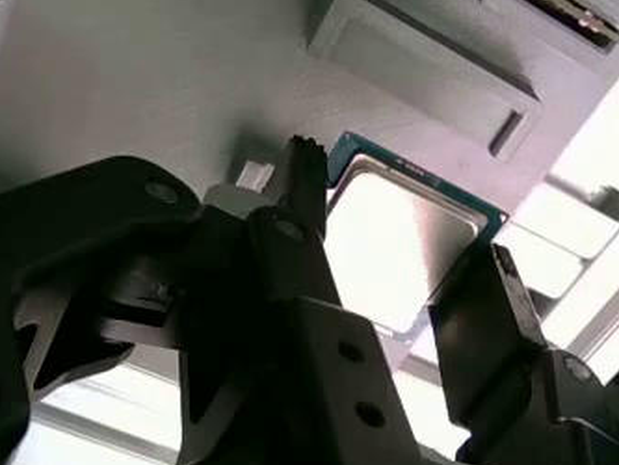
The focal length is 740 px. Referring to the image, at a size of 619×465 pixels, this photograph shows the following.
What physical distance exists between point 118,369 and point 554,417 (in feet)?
0.581

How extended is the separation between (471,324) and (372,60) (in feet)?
0.233

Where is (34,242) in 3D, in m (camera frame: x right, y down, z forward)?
(-0.033, 0.001, 0.088)

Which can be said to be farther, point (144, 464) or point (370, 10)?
point (144, 464)

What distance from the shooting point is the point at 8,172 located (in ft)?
0.672

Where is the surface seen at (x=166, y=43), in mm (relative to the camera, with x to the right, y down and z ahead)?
(-35, -46, 186)

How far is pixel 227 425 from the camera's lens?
0.095m

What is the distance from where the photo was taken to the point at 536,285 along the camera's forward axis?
0.229 metres

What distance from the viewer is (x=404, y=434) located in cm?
7.9

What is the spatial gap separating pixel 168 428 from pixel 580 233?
0.156 m

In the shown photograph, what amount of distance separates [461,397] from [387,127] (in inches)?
3.33

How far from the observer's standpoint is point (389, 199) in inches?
5.54

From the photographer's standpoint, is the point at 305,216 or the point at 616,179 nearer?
the point at 305,216

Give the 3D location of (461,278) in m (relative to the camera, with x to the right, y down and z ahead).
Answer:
(0.031, 0.009, 0.150)

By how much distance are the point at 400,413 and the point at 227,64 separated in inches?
5.01

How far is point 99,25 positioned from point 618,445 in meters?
0.151

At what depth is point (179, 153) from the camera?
0.658 ft

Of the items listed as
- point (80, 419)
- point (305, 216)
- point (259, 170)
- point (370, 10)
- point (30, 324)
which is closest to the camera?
point (30, 324)

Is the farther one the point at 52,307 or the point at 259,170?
the point at 259,170

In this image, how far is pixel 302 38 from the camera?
0.185 m

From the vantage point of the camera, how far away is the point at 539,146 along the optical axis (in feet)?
0.645

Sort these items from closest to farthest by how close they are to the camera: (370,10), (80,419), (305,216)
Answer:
(305,216), (370,10), (80,419)

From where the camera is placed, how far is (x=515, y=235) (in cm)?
21.9
